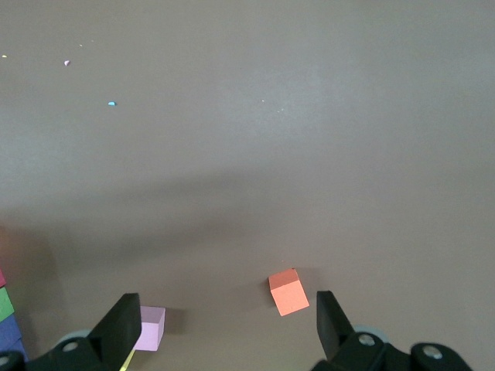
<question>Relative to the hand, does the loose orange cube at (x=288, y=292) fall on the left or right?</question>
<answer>Right</answer>
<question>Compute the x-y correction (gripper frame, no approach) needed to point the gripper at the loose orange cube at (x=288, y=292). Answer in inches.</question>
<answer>Right 3.5 in; down 7.6 in</answer>
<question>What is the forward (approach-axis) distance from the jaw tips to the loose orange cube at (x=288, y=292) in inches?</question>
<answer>About 15.6 in</answer>
